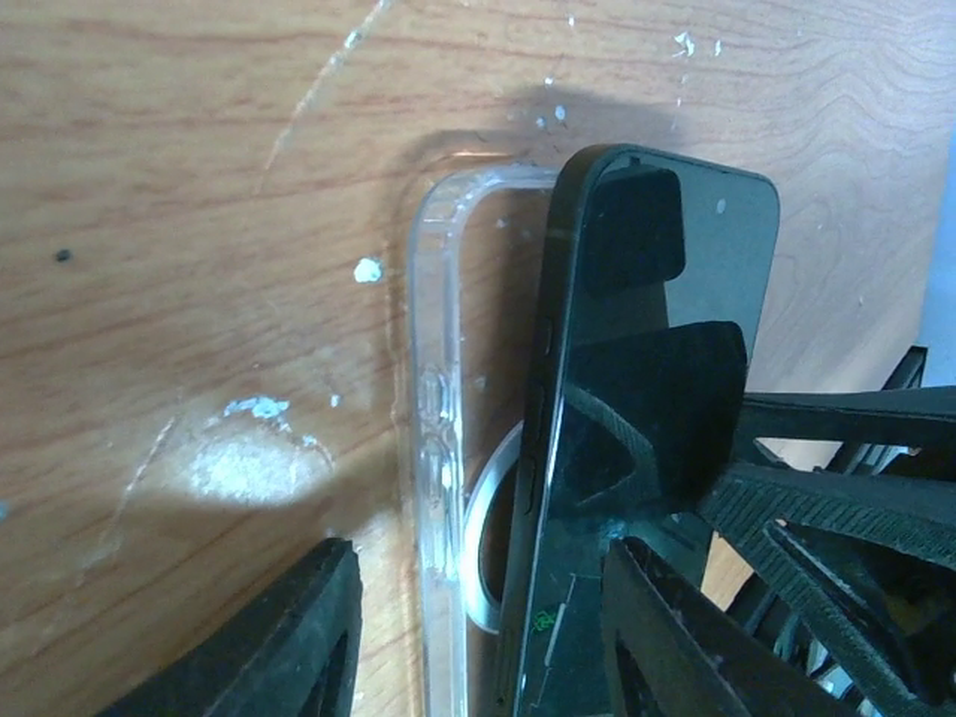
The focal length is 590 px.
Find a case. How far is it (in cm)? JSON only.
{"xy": [475, 239], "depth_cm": 10.6}
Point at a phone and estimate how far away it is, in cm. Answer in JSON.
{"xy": [659, 239], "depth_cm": 10.9}
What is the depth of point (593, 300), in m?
0.102
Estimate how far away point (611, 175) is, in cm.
9.7
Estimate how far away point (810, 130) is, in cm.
22.2
